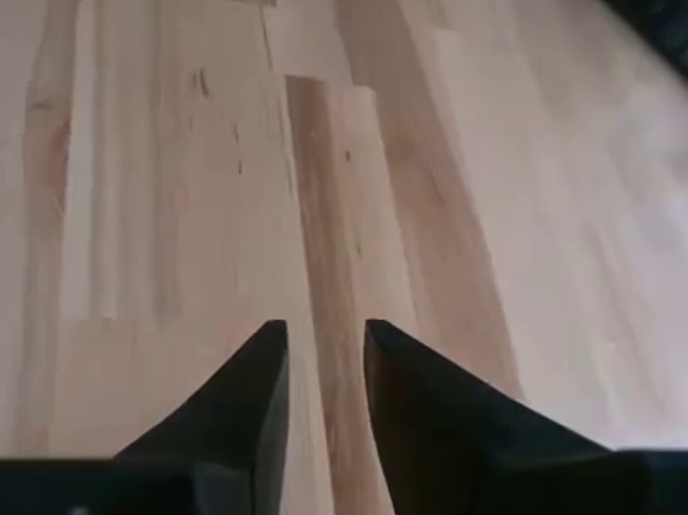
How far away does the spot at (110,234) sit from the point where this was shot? 17.6 centimeters
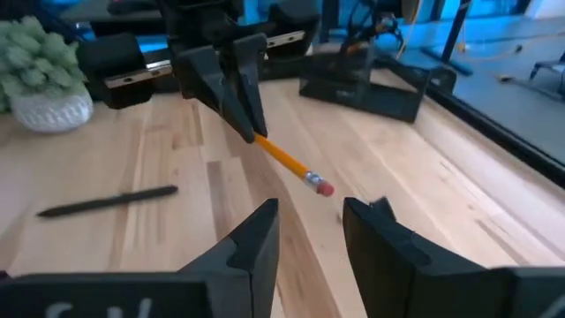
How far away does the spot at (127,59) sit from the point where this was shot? 19.8 centimeters
